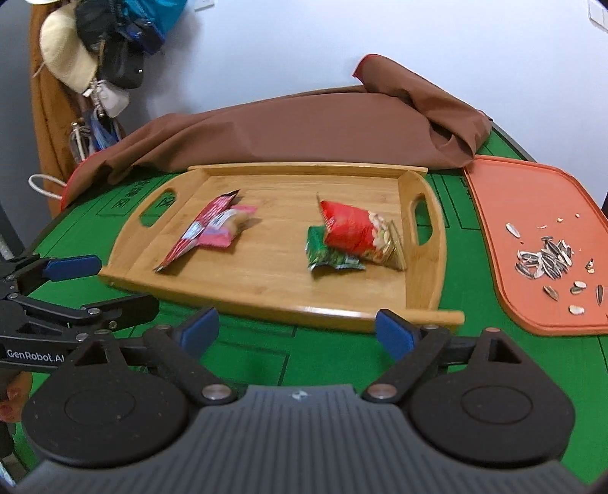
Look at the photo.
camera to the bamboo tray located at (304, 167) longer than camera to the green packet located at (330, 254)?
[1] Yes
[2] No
1
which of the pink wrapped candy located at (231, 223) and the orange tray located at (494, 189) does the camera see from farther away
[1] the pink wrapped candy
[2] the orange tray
2
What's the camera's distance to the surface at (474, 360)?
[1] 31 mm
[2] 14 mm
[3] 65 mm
3
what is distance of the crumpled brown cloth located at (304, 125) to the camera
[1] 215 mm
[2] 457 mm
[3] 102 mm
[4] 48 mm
2
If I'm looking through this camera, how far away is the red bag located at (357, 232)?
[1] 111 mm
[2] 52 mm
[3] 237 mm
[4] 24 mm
3
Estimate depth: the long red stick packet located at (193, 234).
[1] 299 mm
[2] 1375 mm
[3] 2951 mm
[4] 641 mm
1
